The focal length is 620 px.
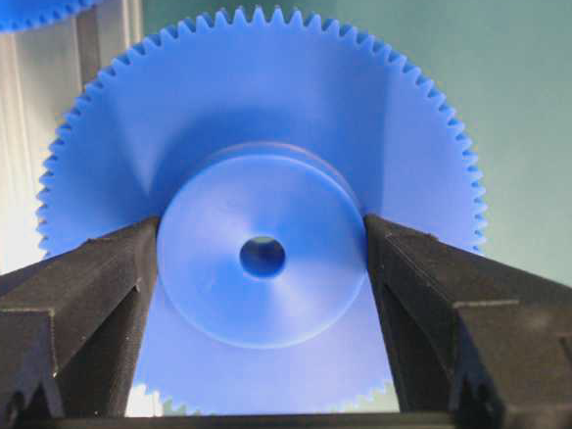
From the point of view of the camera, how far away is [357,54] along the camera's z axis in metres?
0.16

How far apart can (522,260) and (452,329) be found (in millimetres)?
215

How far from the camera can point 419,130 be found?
0.562ft

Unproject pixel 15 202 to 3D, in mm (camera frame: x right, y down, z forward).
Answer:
(-115, -5, 264)

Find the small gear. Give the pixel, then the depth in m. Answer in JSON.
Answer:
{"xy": [262, 167], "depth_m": 0.157}

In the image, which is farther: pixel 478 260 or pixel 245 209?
pixel 245 209

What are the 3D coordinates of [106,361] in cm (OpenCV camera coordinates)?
(-3.8, 3.1, 13.1)

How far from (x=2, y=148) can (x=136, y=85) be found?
118mm

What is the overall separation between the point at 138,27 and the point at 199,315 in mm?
133

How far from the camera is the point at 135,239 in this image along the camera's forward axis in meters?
0.14

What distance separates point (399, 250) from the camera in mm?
135

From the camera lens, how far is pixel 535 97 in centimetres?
26.7

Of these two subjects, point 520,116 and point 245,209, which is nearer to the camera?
point 245,209

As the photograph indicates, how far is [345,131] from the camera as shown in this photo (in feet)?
0.56

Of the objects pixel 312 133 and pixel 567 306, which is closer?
pixel 567 306

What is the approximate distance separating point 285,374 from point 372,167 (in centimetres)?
6.6

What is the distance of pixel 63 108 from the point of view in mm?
249

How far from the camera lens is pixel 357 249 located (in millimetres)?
165
